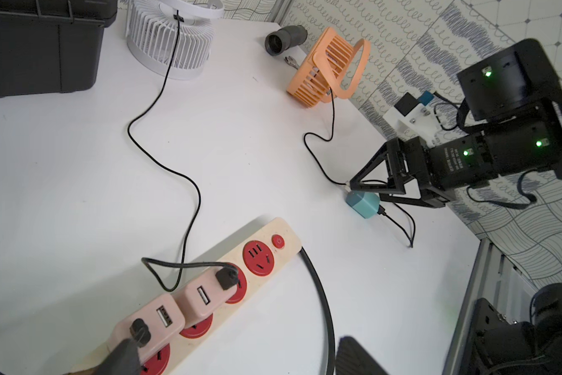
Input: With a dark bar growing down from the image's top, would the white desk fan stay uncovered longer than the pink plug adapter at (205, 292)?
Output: no
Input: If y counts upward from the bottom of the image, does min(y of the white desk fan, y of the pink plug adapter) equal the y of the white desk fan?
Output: no
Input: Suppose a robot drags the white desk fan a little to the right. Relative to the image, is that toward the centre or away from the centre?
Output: toward the centre
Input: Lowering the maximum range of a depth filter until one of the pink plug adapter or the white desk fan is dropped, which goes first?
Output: the white desk fan
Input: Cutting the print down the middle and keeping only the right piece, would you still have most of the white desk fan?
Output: no
